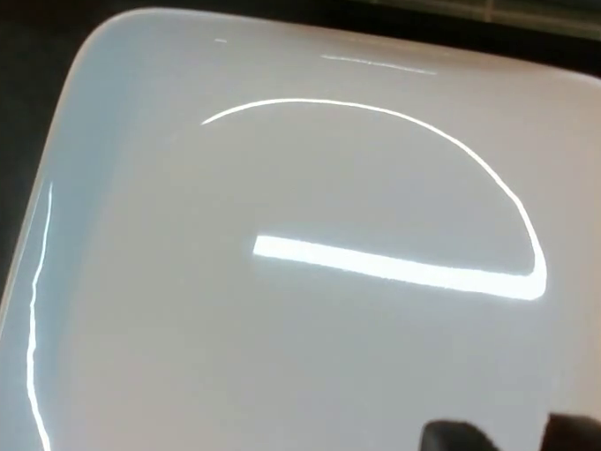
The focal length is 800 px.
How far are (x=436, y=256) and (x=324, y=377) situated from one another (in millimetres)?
66

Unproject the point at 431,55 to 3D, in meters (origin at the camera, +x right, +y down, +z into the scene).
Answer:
(0.052, -0.068, 0.334)

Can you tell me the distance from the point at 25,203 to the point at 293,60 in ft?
0.42

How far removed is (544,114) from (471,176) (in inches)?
1.43

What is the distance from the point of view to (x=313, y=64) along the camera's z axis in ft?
1.11

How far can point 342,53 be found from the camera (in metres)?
0.34

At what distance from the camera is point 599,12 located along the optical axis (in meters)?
0.36

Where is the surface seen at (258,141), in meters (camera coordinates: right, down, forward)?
(-0.018, -0.035, 0.334)

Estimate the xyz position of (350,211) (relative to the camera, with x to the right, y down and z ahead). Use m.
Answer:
(0.020, -0.006, 0.329)

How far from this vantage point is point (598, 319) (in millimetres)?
319

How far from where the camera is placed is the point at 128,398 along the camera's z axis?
0.31 meters

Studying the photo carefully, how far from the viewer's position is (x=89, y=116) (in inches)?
12.95

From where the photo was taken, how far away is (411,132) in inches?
13.20

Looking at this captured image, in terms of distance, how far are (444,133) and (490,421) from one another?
0.377ft

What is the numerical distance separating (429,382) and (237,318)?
0.08 m

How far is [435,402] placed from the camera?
0.31 metres

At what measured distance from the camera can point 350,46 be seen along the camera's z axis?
336 millimetres

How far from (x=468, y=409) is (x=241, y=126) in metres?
0.14
